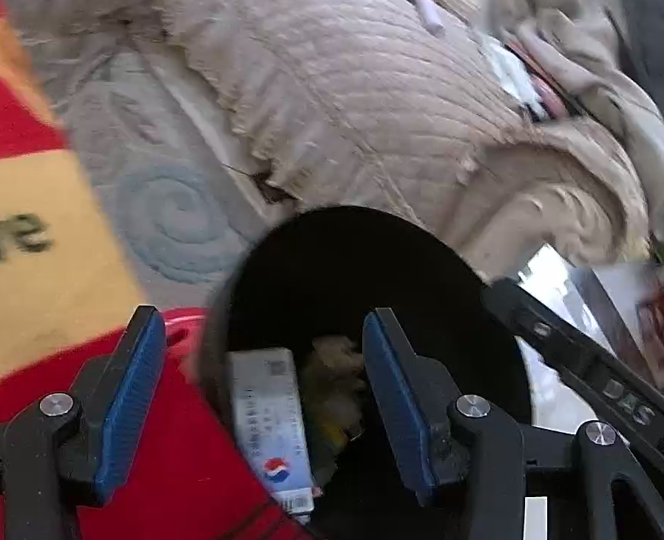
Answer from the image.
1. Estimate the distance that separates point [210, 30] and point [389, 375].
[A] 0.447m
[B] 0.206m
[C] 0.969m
C
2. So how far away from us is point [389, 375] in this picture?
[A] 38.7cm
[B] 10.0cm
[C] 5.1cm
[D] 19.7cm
B
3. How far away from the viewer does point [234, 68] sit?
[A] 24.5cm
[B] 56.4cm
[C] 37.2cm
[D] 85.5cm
D
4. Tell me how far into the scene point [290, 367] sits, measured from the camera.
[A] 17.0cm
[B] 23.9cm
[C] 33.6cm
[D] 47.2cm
C
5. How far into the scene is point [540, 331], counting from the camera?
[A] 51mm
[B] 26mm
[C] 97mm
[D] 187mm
D
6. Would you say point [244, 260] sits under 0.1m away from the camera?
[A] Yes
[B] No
B
